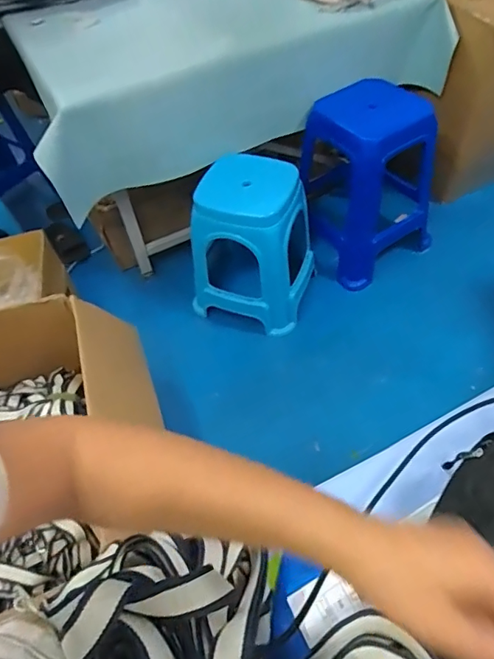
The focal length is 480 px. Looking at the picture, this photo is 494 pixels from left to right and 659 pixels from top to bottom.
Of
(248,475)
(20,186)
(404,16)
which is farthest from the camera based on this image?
(20,186)

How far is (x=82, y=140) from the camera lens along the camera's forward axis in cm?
115.3

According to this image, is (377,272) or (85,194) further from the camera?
(377,272)

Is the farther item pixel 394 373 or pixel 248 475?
pixel 394 373

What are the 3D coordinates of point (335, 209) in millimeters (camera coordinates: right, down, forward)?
(293, -395, 1551)

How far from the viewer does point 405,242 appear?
173.4 cm

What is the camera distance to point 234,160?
4.625 feet

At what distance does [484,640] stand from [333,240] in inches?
56.05

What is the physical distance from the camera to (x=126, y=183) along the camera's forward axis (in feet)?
4.451

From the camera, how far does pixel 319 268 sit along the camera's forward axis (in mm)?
1702

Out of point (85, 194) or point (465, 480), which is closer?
point (465, 480)

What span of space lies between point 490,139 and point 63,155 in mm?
1395

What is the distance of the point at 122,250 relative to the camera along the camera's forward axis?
1731 mm

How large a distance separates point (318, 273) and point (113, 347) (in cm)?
81.0

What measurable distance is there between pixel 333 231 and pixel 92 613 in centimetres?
139.2

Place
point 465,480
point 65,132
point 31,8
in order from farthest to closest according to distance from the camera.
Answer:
point 31,8
point 65,132
point 465,480

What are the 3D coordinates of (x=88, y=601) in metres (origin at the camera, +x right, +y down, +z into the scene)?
(-0.121, 0.208, 0.389)

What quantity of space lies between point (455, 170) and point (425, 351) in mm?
680

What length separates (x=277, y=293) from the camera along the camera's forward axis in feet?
4.908

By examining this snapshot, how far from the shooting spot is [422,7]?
4.393 feet

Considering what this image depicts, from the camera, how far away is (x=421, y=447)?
1.775 feet

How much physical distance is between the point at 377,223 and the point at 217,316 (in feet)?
1.980

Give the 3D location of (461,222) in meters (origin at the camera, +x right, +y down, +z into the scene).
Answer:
(0.785, -0.394, 1.718)
